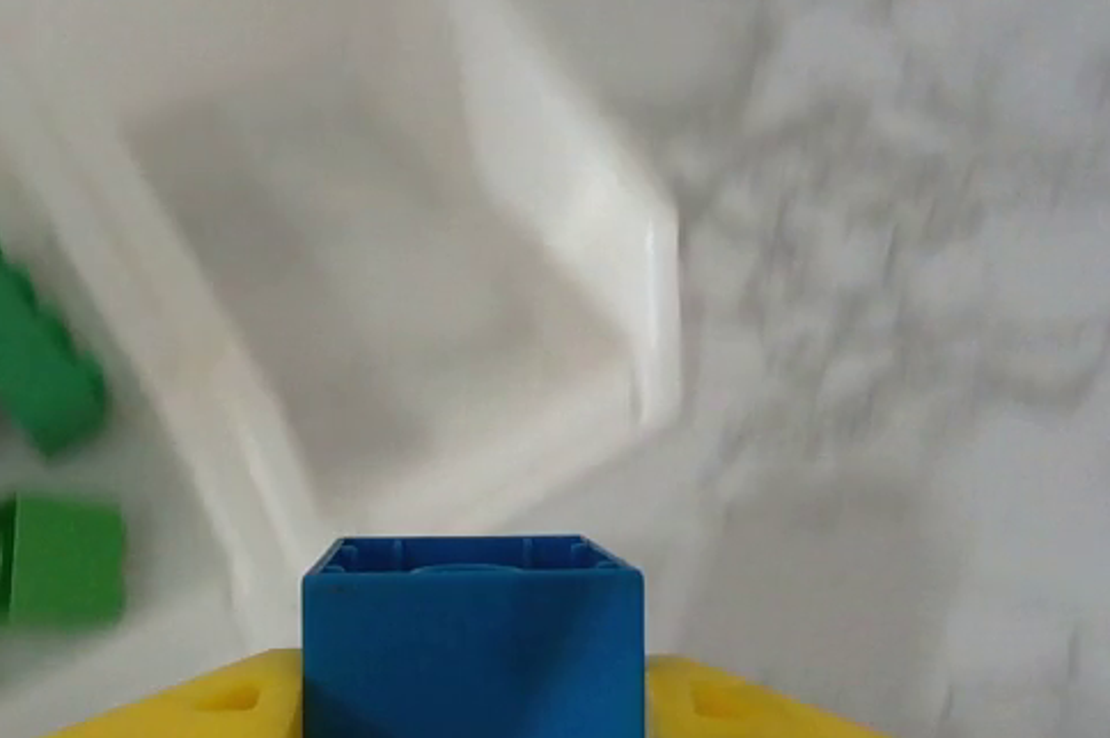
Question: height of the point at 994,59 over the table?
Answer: approx. 0.0 cm

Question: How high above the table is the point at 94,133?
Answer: approx. 7.8 cm

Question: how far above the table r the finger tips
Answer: approx. 15.8 cm

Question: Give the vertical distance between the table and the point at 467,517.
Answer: approx. 3.3 cm

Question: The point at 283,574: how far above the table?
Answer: approx. 4.7 cm

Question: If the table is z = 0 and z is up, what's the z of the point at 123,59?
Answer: approx. 2.6 cm

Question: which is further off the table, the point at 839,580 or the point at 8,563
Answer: the point at 8,563

